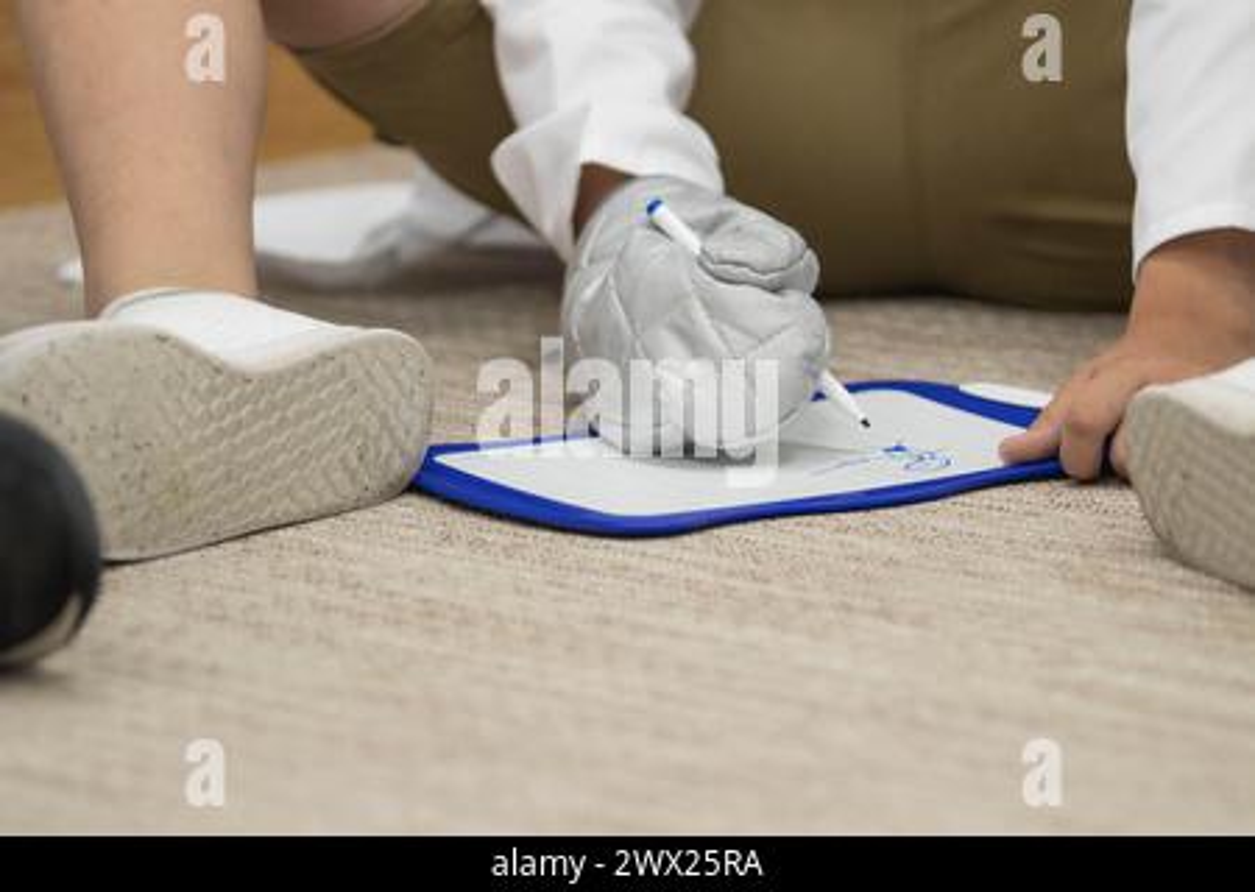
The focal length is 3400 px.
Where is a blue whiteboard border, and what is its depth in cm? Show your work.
Location: (718, 517)
Edges: (422, 489), (1058, 461)
Apparent size = √((1058 − 422)² + (489 − 461)²) = 637 px
True size ≈ 31.4 cm
Depth = focal length × true size / apparent size = 3400 × 31.4 / 637 = 167.6 cm
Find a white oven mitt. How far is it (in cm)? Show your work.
Location: (693, 316)
Edges: (601, 207), (785, 422)
Apparent size = √((785 − 601)² + (422 − 207)²) = 283 px
True size ≈ 14.4 cm
Depth = focal length × true size / apparent size = 3400 × 14.4 / 283 = 173.0 cm
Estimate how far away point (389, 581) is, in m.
1.572
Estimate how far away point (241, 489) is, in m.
1.592
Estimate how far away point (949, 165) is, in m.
2.114
